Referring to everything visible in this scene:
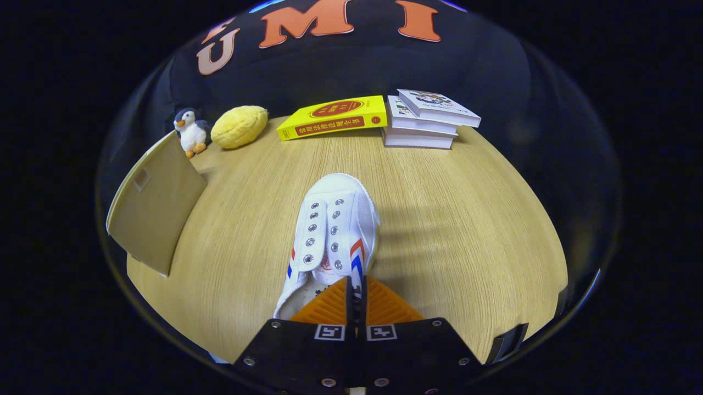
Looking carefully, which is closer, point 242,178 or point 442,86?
point 242,178

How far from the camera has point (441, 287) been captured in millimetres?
157

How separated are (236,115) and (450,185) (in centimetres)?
52.9

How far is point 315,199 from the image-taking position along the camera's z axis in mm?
182

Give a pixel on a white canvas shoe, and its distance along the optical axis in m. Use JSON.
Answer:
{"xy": [335, 230], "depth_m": 0.158}

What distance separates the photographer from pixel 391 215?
236 mm

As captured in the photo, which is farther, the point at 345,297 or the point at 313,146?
the point at 313,146

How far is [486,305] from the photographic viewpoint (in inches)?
5.06

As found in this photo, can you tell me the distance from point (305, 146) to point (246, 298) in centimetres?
35.3

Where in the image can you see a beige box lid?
[154, 211]

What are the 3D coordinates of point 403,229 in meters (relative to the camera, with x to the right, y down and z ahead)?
(0.058, 0.036, 0.218)

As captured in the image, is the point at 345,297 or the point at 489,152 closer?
the point at 345,297

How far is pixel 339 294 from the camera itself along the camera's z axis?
0.364 ft

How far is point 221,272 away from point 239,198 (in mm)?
156

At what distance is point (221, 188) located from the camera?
0.293 meters

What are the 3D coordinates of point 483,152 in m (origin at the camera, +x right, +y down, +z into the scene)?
(0.314, -0.149, 0.353)

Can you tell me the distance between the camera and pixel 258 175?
312 mm

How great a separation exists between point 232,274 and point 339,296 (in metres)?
0.161

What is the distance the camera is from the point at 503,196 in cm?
25.2
